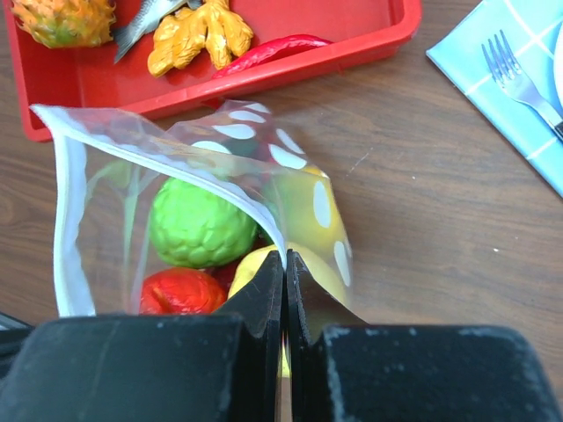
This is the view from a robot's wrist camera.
<question>Of the two, point (x=120, y=105) and point (x=236, y=30), which is closest to the camera?
a: point (x=120, y=105)
b: point (x=236, y=30)</question>
<answer>b</answer>
<question>Give the depth of point (x=345, y=81) relative to the camera.
a: 369 mm
b: 224 mm</question>
<answer>a</answer>
<question>Compute the depth of point (x=455, y=257) in camera coordinates.
a: 680 mm
b: 348 mm</question>
<answer>b</answer>
<question>From this vantage point, how far off is point (x=27, y=244)?
a: 951 mm
b: 514 mm
c: 1760 mm
d: 3257 mm</question>
<answer>b</answer>
<question>distance camera point (x=182, y=91)
a: 717 mm
b: 1043 mm
c: 493 mm
d: 339 mm</question>
<answer>d</answer>
<question>What distance separates point (x=547, y=43) from the camera?
a: 198 mm
b: 492 mm
c: 312 mm
d: 125 mm</question>
<answer>c</answer>
